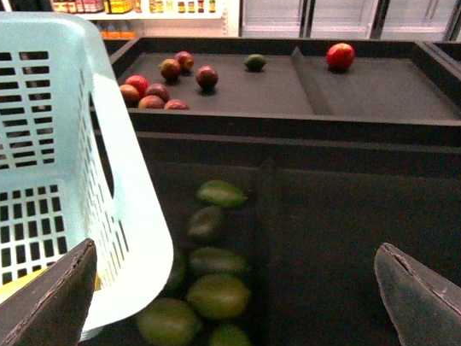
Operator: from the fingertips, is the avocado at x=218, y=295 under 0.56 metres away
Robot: yes
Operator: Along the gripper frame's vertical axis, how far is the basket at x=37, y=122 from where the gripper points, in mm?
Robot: Go 63 millimetres down.
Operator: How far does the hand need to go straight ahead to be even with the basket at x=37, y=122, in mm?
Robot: Roughly 272 millimetres ahead of the tips.
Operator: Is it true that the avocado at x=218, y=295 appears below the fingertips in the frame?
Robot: Yes.
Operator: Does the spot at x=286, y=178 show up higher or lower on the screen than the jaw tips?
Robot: The spot at x=286, y=178 is higher in the image.
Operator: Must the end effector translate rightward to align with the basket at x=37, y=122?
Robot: no
